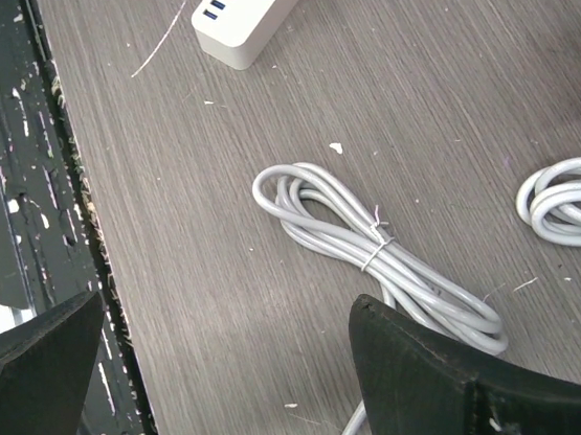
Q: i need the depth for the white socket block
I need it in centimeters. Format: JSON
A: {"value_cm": 32.8}
